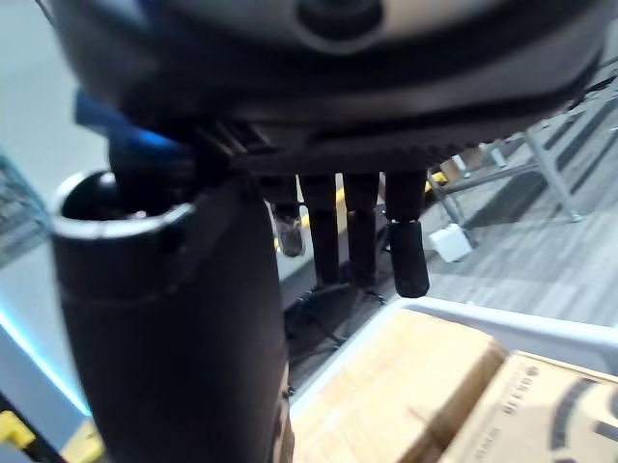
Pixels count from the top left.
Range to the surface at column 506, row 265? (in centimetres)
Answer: 122.3
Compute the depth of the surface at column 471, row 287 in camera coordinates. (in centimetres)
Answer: 122.9
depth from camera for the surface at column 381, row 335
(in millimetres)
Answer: 329
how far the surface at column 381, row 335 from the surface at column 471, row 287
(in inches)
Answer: 42.2
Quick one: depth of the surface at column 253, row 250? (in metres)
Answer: 0.065
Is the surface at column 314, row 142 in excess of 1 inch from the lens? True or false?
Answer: True
